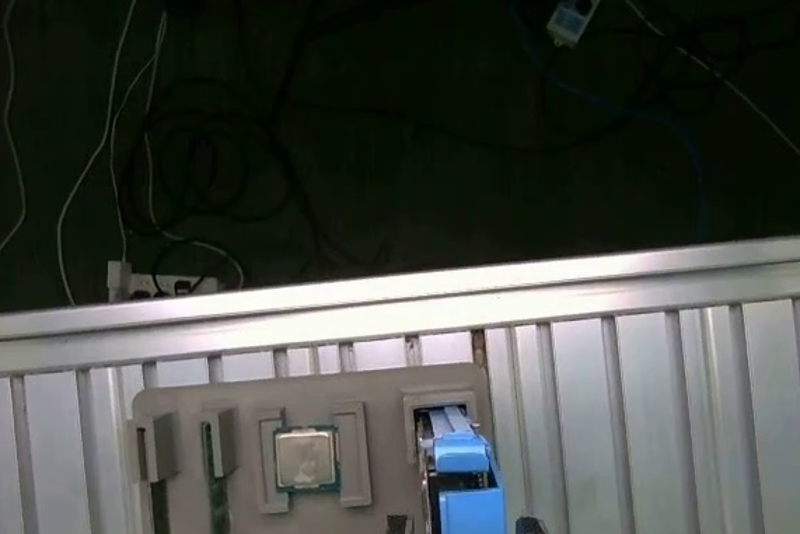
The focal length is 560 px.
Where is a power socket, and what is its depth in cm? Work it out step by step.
Position in the image: (126, 285)
Endpoints: (107, 281), (217, 281)
Span in the image = 217 - 107 = 110 px
True span ≈ 21.8 cm
Distance from the camera = focal length × true span / span in the image = 560 × 21.8 / 110 = 111.0 cm
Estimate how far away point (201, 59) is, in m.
1.159
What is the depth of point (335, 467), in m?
0.312
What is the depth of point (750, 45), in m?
1.159
